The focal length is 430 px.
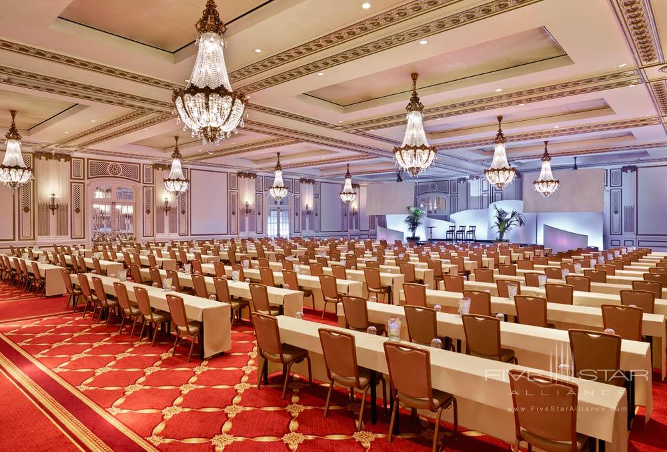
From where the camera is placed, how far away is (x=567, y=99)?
31.7 ft

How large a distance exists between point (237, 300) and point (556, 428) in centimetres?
542

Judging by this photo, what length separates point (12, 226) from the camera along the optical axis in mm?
15039

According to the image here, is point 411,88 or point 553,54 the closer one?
point 553,54

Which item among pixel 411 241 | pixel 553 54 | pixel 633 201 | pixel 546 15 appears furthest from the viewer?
pixel 411 241

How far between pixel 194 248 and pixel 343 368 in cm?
1296

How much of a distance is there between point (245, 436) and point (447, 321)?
235 centimetres

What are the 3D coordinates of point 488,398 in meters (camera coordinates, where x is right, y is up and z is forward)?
(1.05, -1.17, 2.93)

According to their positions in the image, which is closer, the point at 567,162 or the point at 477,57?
the point at 477,57

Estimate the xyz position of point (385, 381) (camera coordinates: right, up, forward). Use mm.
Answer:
(474, -1406, 3904)

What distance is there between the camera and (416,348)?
314cm

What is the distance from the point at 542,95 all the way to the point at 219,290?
25.1 feet

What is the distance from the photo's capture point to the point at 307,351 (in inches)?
168

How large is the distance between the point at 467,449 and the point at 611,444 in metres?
0.96

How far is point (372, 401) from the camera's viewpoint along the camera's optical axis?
3.68m

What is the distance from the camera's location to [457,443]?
10.9 ft

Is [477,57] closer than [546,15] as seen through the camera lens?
No

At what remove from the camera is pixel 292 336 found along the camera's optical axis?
4.20 m

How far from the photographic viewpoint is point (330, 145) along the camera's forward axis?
585 inches

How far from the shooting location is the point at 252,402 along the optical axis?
4.07 meters

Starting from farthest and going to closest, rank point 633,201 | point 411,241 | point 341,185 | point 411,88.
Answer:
1. point 341,185
2. point 411,241
3. point 633,201
4. point 411,88

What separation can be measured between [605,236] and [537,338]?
19412 mm

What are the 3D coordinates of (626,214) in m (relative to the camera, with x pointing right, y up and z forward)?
(13.23, 0.51, 19.48)
